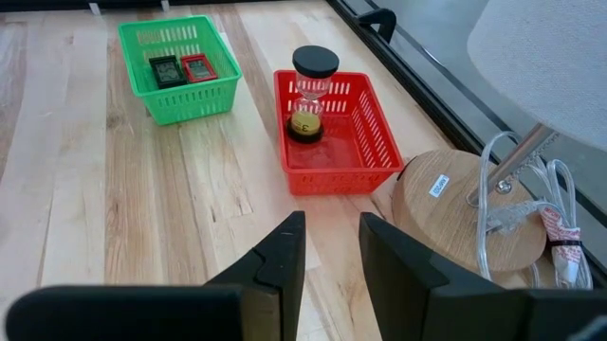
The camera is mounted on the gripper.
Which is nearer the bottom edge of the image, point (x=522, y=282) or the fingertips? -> point (x=522, y=282)
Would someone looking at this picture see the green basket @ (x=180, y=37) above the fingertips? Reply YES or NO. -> YES
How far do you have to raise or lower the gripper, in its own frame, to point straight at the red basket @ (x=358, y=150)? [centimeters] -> 4.9 centimeters down
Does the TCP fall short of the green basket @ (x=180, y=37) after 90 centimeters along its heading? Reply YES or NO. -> NO
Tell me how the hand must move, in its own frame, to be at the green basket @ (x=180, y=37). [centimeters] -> 18.1 centimeters to the left, 8.2 centimeters up, 36.4 centimeters forward
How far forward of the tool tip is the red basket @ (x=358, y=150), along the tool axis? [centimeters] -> 25.9 centimeters
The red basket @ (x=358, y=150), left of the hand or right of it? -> right
